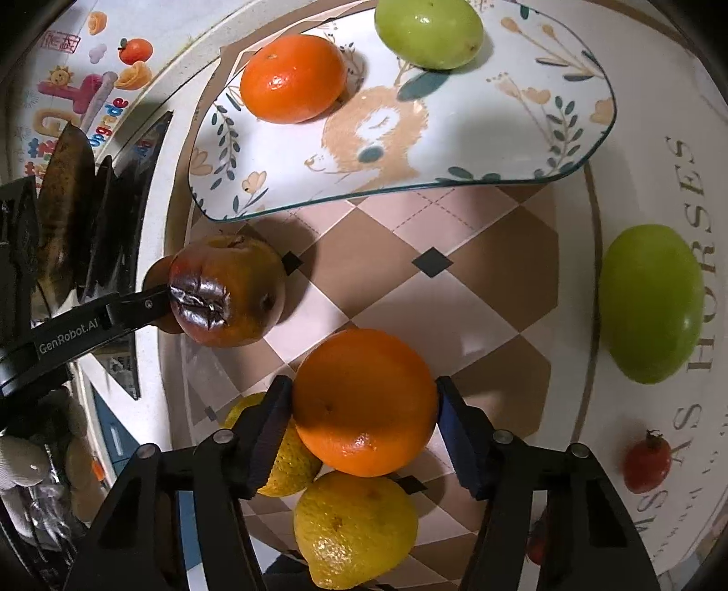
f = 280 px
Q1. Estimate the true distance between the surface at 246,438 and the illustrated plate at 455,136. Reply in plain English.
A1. The distance of the surface at 246,438 from the illustrated plate at 455,136 is about 0.151 meters.

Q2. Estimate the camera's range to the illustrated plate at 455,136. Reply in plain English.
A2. The illustrated plate at 455,136 appears at a camera distance of 0.114 meters.

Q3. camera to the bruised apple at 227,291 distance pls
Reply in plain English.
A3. In this image, the depth of the bruised apple at 227,291 is roughly 0.111 meters.

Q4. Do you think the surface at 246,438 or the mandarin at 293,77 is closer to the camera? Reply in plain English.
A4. Between the surface at 246,438 and the mandarin at 293,77, the one that comes first in depth is the surface at 246,438.

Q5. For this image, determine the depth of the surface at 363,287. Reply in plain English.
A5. Along the camera's viewing axis, the surface at 363,287 is 0.143 meters out.

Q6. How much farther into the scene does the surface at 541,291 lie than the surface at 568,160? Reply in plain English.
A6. The depth of the surface at 541,291 exceeds that of the surface at 568,160 by 0.031 meters.

